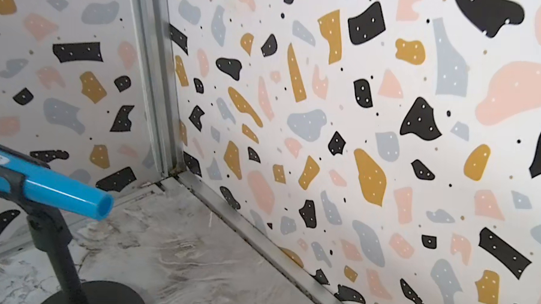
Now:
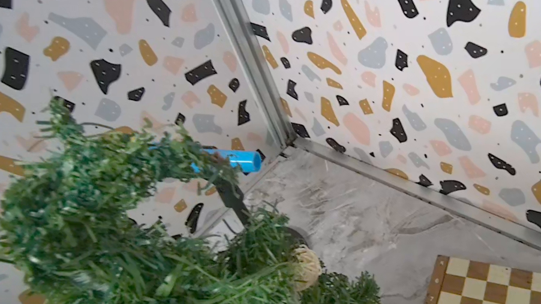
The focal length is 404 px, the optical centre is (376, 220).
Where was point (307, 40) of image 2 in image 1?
[233, 74]
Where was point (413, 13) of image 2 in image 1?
[366, 103]
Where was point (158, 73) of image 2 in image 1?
[11, 28]
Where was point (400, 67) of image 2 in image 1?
[333, 151]
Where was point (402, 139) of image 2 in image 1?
[310, 224]
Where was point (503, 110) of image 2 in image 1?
[432, 243]
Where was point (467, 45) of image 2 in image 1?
[415, 162]
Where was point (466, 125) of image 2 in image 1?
[387, 240]
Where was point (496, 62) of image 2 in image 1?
[440, 193]
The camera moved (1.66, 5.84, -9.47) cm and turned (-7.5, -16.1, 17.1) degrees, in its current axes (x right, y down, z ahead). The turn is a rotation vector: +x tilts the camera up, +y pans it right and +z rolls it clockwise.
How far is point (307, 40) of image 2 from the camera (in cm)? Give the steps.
In image 1: (233, 74)
Lens distortion: small, but non-square pixels can throw off triangulation
Depth ≈ 62.3 cm
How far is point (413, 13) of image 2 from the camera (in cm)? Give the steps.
In image 1: (366, 103)
Lens distortion: small, but non-square pixels can throw off triangulation
Depth ≈ 47.9 cm
